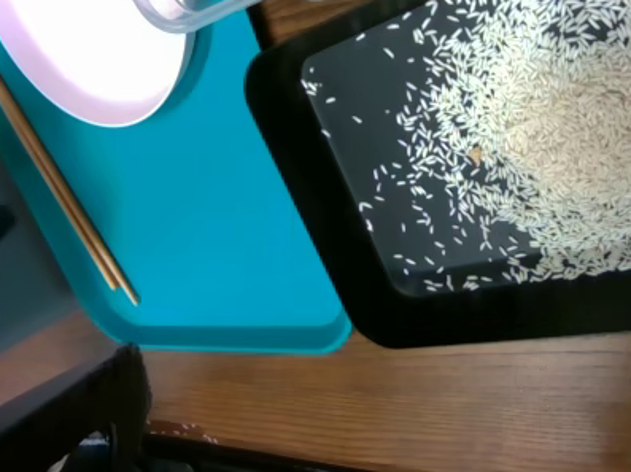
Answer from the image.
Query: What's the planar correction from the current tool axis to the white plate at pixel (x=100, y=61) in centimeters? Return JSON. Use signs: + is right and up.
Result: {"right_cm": -20.5, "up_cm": 0.0}
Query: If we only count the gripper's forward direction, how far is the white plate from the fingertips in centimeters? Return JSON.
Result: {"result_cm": 28.8}
